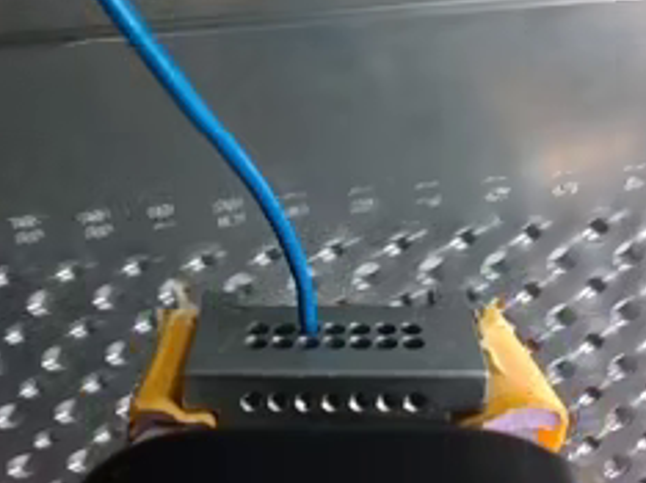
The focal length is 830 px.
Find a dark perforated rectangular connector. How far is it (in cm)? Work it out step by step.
Location: (387, 365)
Endpoints: (189, 360), (484, 360)
Apparent size = 484 − 189 = 295 px
True size ≈ 4.0 cm
Depth = focal length × true size ÷ apparent size = 830 × 4.0 ÷ 295 = 11.3 cm
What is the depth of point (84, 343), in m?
0.262
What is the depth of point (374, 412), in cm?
11.2
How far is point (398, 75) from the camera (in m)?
0.231
